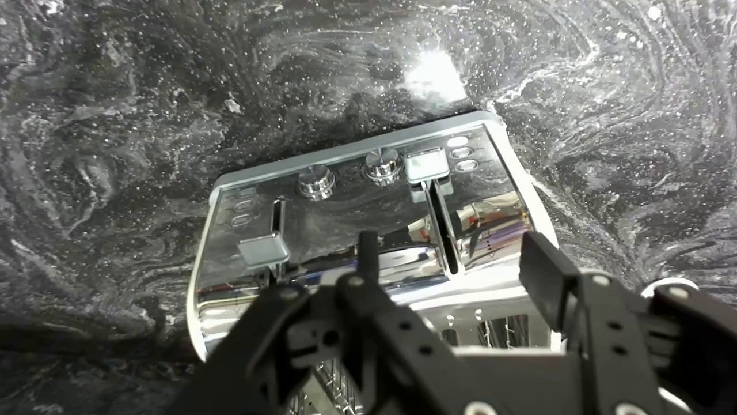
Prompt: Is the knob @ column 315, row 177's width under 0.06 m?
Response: Yes.

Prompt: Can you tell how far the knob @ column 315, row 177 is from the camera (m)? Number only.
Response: 0.336

